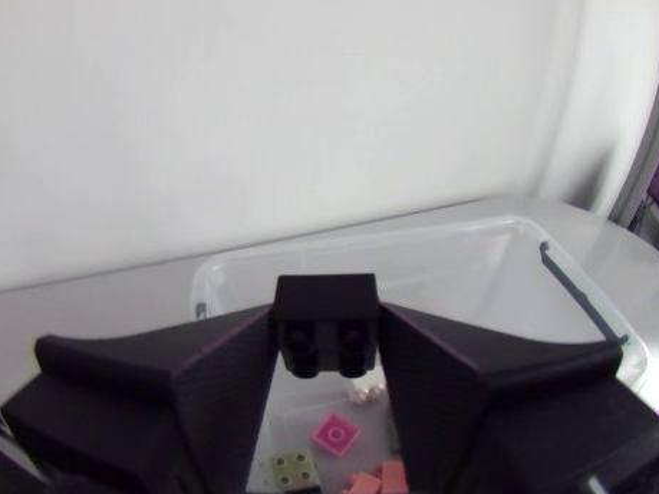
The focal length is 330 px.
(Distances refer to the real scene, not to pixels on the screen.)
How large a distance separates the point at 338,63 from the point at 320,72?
0.084ft

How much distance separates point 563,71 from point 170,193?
833 mm

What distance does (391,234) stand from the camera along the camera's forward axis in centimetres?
23.0

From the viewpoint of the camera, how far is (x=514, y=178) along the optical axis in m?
0.68

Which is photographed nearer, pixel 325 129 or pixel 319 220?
pixel 325 129

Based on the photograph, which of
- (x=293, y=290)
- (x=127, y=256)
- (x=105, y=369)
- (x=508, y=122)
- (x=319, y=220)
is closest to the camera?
(x=105, y=369)

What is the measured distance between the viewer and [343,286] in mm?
102

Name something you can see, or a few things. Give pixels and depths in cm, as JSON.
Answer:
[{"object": "black brick", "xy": [329, 331], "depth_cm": 9.2}]

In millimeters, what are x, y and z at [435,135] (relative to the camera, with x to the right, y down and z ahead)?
(179, -184, 502)

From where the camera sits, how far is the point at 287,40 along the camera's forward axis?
12.72 inches

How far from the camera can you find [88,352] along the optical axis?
4.1 cm

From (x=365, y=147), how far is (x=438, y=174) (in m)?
0.18

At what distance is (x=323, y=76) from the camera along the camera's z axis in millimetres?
370

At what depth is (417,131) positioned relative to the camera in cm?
48.2

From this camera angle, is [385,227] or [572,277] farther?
[385,227]

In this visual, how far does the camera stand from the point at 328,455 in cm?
24.9

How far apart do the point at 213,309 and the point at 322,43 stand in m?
0.33

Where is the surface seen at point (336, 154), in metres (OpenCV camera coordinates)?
(0.010, -0.132, 0.453)
